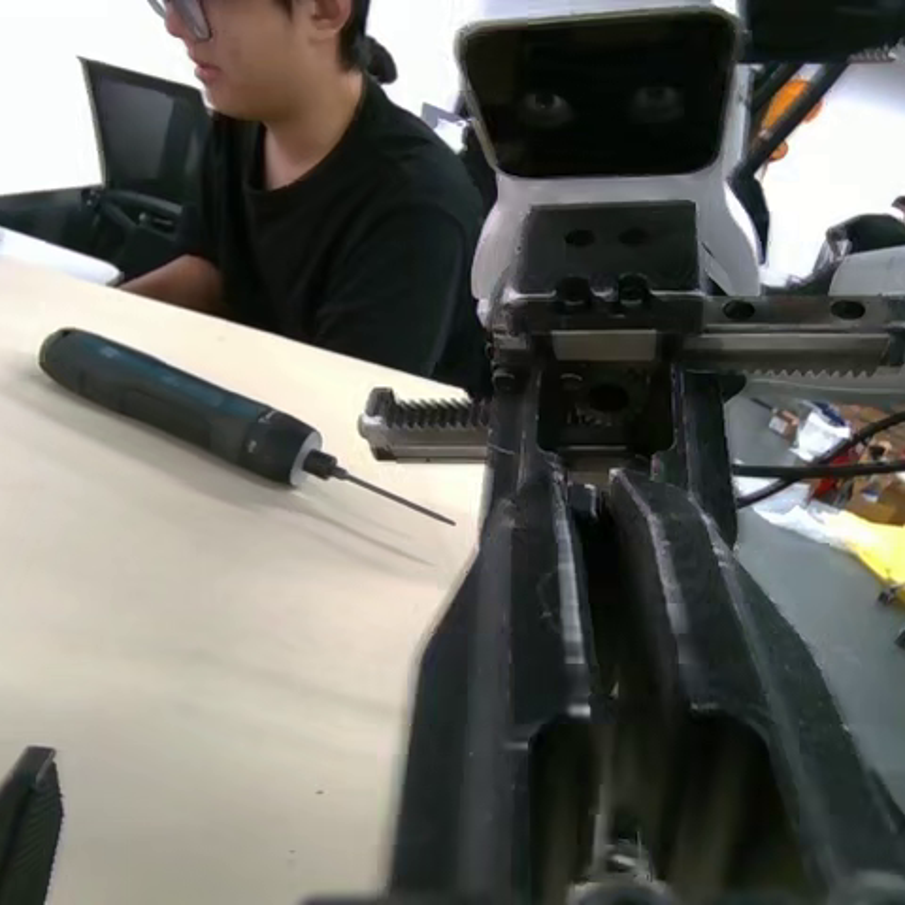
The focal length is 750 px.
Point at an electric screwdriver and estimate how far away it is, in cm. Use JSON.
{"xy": [172, 404], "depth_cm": 43.7}
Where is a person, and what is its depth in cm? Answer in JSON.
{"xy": [332, 197], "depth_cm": 85.3}
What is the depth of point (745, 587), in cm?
6.9
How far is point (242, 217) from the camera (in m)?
0.971
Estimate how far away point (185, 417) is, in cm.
43.6
